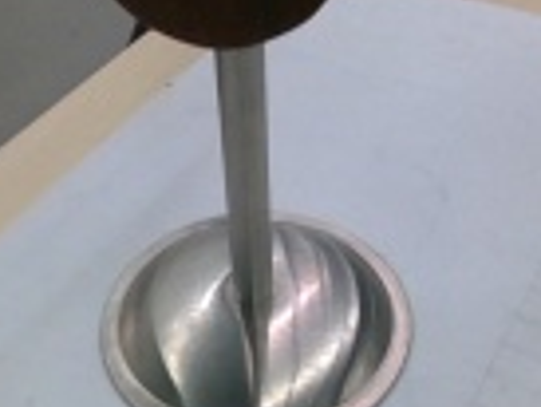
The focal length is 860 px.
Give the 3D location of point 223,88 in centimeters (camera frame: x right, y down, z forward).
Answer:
(-1.8, -4.3, 32.2)

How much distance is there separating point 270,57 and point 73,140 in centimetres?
14.6

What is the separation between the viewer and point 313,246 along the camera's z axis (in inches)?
17.56

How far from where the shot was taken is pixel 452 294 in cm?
42.7

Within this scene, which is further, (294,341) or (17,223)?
(17,223)

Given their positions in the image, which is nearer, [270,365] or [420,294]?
[270,365]

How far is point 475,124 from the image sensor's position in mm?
530

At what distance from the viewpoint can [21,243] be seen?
46.3 centimetres

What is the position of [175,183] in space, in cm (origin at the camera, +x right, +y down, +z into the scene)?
(-5.6, -1.1, 49.7)

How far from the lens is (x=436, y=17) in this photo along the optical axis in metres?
0.623

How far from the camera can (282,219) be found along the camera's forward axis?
1.531 ft

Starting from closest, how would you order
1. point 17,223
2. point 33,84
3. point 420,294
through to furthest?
point 420,294
point 17,223
point 33,84

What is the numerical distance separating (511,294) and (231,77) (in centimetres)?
19.4

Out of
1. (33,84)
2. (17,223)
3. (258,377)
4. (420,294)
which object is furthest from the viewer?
(33,84)

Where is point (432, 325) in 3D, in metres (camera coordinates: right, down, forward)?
(0.077, 0.059, 0.413)

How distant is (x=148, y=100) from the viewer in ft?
1.840

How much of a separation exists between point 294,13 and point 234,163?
0.106 m

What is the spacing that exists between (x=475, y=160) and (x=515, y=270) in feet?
0.291

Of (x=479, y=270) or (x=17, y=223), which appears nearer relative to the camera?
(x=479, y=270)

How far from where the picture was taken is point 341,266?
1.427ft

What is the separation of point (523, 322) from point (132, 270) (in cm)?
19.4

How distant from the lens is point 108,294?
42.8cm

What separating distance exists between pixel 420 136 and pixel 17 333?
0.859ft
